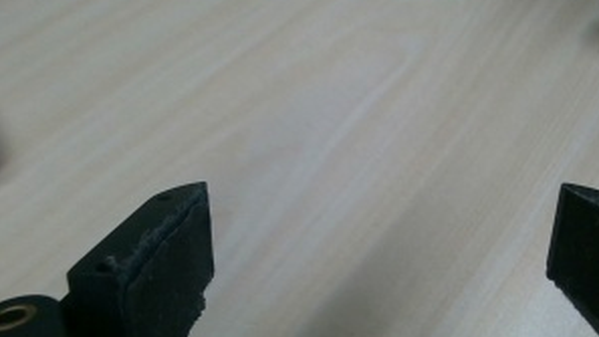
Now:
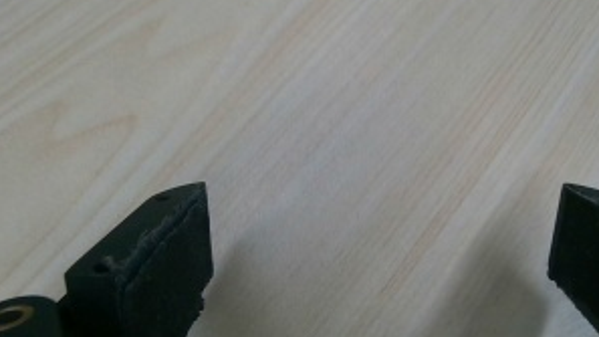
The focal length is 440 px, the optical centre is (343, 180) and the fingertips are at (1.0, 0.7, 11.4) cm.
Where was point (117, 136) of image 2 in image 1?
[220, 226]
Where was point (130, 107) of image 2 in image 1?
[227, 204]
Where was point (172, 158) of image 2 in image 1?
[261, 245]
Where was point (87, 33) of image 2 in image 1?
[191, 140]
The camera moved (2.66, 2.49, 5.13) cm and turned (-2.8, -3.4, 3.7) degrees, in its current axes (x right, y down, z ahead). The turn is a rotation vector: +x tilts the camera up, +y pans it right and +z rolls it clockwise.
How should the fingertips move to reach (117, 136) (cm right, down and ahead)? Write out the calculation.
Match in image 1: (220, 226)
Lens distortion: small
Corrected for the turn = (220, 226) rotated by (2.8, 3.4, -3.7) degrees = (251, 211)
Disparity in x = 251 − 117 = 134 px
Pixels from centre = 251 − 343 = -92 px
Depth = (focal length × move right − pixels from centre × move ahead) / disparity = (440 × 2.66 − (-92) × 5.13) / 134 = (1170.4 − (-471.96)) / 134 = 1642.36 / 134 = 12.3 cm
Right of the camera = (x − centre x) × depth / focal length = (117 − 343) × 12.3 / 440 = -6.3 cm
Down from the camera = (y − centre y) × depth / focal length = (136 − 180) × 12.3 / 440 = -1.2 cm
Offset = (right, down, depth) − fingertips = (-6.3, -1.2, 12.3) − (1.0, 0.7, 11.4) = (-7.3, -1.9, 0.9) cm
Between the fingers? no
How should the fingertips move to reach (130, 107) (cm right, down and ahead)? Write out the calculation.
Match in image 1: (227, 204)
Lens distortion: small
Corrected for the turn = (227, 204) rotated by (2.8, 3.4, -3.7) degrees = (256, 189)
Disparity in x = 256 − 130 = 126 px
Pixels from centre = 256 − 343 = -87 px
Depth = (focal length × move right − pixels from centre × move ahead) / disparity = (440 × 2.66 − (-87) × 5.13) / 126 = (1170.4 − (-446.31)) / 126 = 1616.71 / 126 = 12.8 cm
Right of the camera = (x − centre x) × depth / focal length = (130 − 343) × 12.8 / 440 = -6.2 cm
Down from the camera = (y − centre y) × depth / focal length = (107 − 180) × 12.8 / 440 = -2.1 cm
Offset = (right, down, depth) − fingertips = (-6.2, -2.1, 12.8) − (1.0, 0.7, 11.4) = (-7.2, -2.8, 1.4) cm
Between the fingers? no
